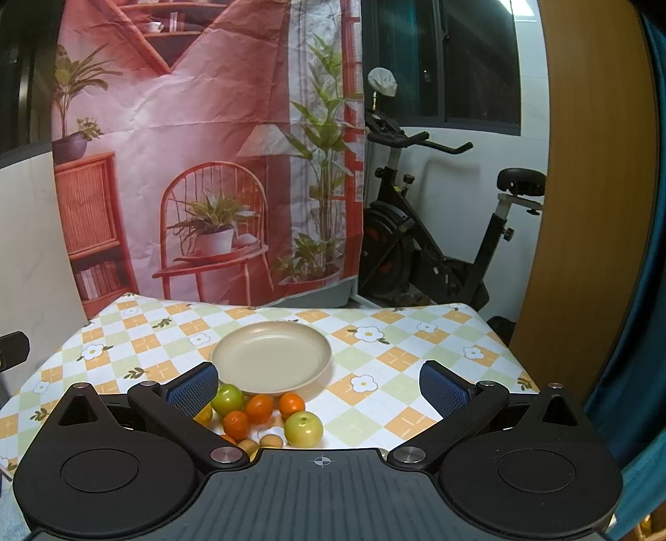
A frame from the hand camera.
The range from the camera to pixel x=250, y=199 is 43.2 inches.
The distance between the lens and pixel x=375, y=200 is 59.8 inches.
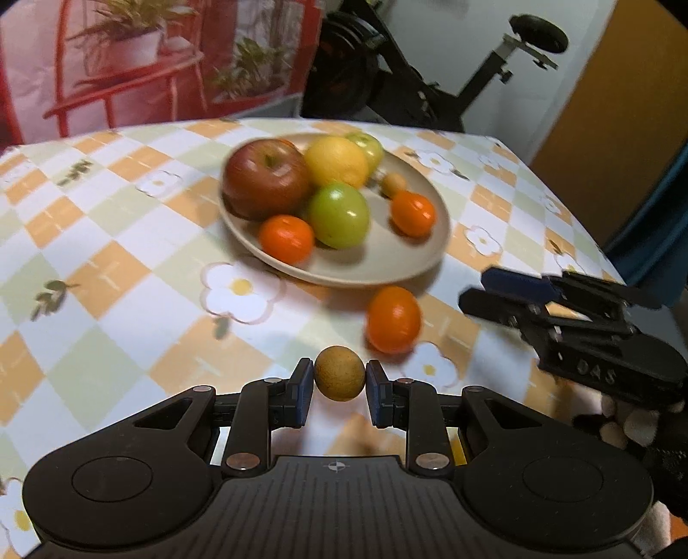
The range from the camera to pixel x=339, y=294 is 8.9 inches.
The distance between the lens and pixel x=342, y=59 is 40.0 inches.
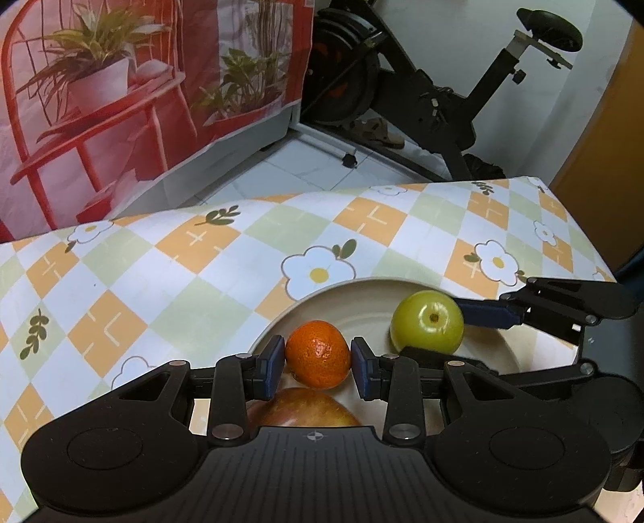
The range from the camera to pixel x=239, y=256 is 9.3 inches.
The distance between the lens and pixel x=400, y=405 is 2.9 inches.
